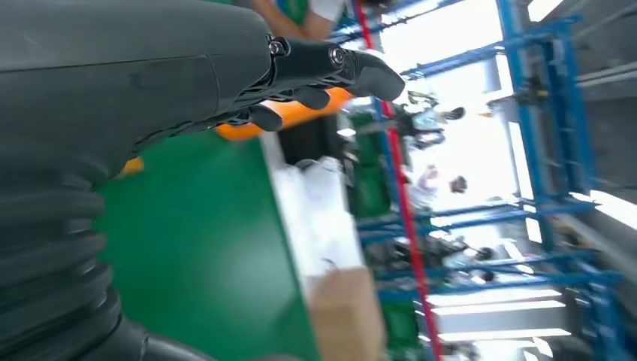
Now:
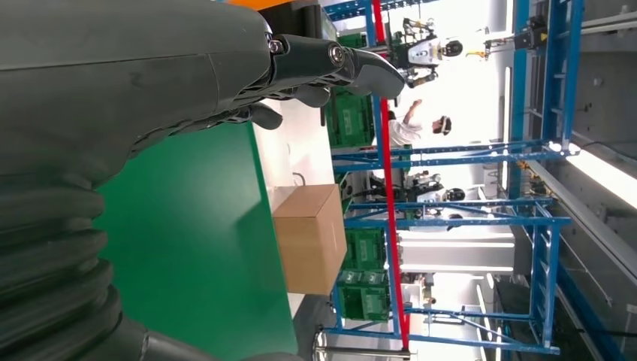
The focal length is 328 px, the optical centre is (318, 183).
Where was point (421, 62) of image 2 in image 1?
[427, 127]
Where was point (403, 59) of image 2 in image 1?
[410, 126]
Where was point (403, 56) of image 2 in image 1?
[409, 123]
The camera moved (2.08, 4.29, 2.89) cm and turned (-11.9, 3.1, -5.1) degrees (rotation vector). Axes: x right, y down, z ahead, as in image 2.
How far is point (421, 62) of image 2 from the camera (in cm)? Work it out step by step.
In image 1: (427, 127)
Lens distortion: small
With the camera's turn undone = (427, 127) rotated by (11.9, -3.1, 5.1) degrees = (421, 65)
Parallax in y = 65 − 62 = 3 px, too small to triangulate
Estimated depth ≈ 340.1 cm
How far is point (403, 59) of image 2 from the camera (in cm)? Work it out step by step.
In image 1: (410, 126)
Lens distortion: small
With the camera's turn undone = (410, 126) rotated by (11.9, -3.1, 5.1) degrees = (404, 62)
Parallax in y = 62 − 59 = 3 px, too small to triangulate
Estimated depth ≈ 343.4 cm
